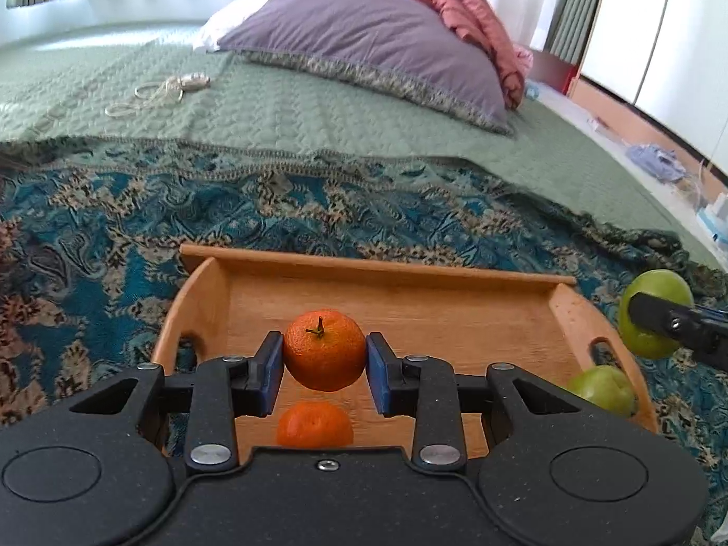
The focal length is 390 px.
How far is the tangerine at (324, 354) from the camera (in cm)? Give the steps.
Real span: about 3.0 cm
Edges: (324, 309), (324, 391)
Span in pixels = 391 - 309 = 82 px
Depth = focal length * real span / span in pixels = 390 * 3.0 / 82 = 14.3 cm
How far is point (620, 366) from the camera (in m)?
0.261
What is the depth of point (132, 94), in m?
0.607
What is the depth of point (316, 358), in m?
0.130
